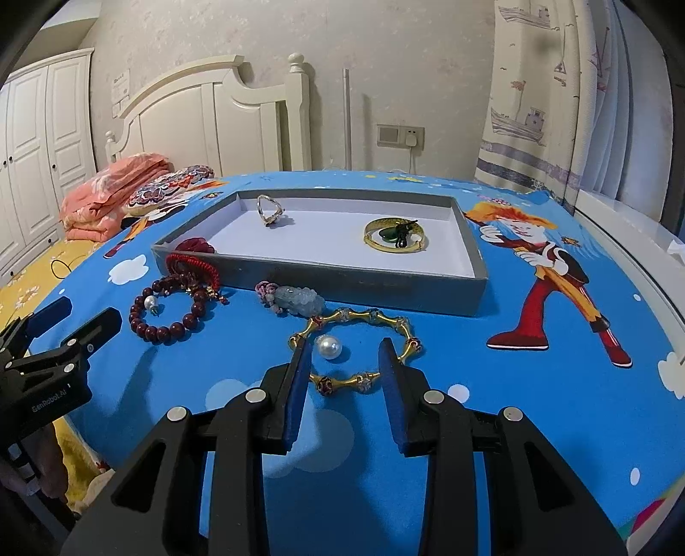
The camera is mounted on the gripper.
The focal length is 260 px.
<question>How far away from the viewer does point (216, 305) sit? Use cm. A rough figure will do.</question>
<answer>~19 centimetres</answer>
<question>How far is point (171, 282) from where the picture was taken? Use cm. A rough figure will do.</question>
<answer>~20 centimetres</answer>
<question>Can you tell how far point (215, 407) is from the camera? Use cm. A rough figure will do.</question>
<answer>~12 centimetres</answer>
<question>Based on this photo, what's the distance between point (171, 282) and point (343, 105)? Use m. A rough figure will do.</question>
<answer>~0.94 metres</answer>
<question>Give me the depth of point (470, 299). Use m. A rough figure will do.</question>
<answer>~0.16 metres</answer>
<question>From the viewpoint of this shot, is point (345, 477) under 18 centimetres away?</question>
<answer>Yes</answer>
